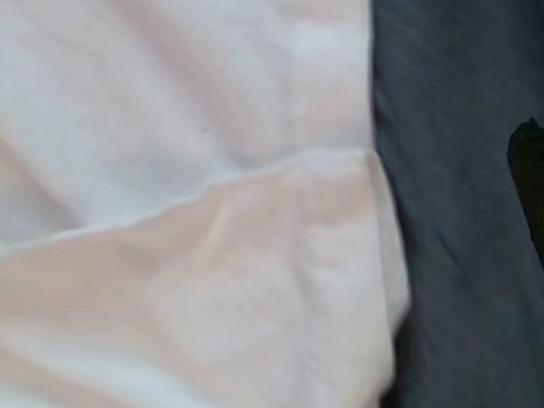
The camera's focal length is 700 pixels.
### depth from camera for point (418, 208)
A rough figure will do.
229 mm

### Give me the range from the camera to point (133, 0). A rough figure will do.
258 mm

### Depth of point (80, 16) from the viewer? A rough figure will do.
269 mm

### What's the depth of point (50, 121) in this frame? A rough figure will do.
277 mm

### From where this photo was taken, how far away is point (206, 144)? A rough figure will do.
251 mm

